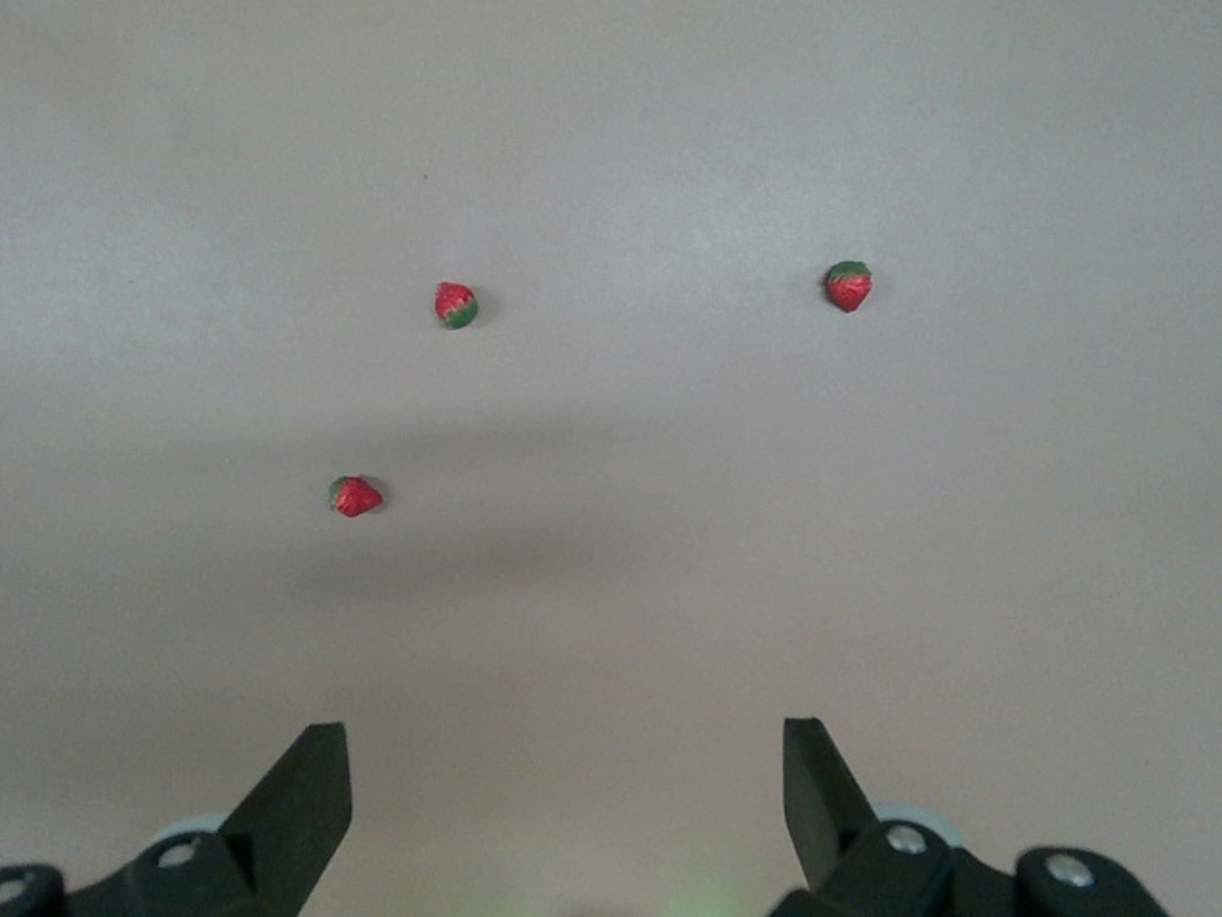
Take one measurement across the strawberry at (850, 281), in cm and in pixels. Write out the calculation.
True span ≈ 3.4 cm
Edge pixels: (832, 299), (866, 266)
Span in pixels = √((866 − 832)² + (299 − 266)²) = 47 px
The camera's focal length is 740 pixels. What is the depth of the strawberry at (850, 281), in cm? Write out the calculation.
Distance from the camera = focal length × true span ÷ span in pixels = 740 × 3.4 ÷ 47 = 53.5 cm
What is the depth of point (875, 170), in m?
0.545
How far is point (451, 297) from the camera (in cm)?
54.8
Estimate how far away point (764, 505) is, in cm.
59.9
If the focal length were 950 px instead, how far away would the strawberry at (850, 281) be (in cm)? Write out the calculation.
Distance from the camera = focal length × true span ÷ span in pixels = 950 × 3.4 ÷ 47 = 68.7 cm
